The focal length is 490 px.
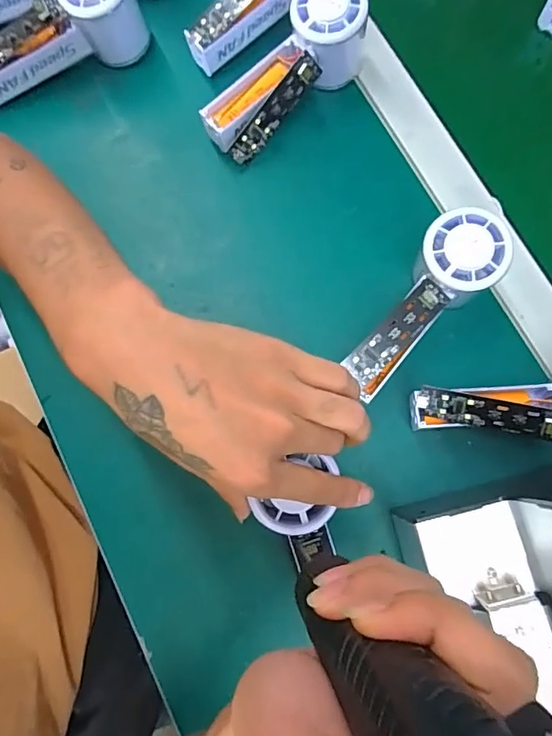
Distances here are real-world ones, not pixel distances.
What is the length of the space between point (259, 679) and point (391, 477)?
20.0cm

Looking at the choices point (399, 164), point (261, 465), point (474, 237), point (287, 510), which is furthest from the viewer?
point (399, 164)

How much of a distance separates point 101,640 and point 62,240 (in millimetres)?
365

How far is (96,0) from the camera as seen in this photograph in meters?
0.37

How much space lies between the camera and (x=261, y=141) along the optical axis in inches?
15.48

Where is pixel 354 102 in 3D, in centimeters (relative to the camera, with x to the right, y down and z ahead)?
(6.7, -22.5, 41.4)

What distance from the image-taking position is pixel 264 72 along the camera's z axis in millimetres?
386

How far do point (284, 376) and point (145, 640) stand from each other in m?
0.22

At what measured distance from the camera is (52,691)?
37.8 cm

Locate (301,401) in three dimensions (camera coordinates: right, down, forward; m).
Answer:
(0.013, 0.018, 0.248)

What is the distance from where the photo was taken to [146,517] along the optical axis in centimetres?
36.8

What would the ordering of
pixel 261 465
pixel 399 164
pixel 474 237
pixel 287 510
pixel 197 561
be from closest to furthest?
pixel 261 465 < pixel 287 510 < pixel 474 237 < pixel 197 561 < pixel 399 164

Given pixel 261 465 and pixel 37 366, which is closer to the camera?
pixel 261 465

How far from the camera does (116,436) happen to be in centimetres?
37.3

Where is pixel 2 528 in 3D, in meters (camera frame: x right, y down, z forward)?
(-0.201, 0.120, 0.362)

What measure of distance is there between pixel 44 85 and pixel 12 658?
453mm

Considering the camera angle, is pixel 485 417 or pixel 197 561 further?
pixel 197 561

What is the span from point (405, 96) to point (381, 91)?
0.073 feet

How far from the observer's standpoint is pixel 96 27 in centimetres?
38.8

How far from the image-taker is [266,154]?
0.40 metres

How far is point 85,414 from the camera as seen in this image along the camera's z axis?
1.219ft

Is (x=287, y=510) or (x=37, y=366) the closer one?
(x=287, y=510)

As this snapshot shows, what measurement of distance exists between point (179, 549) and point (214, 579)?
0.03 metres
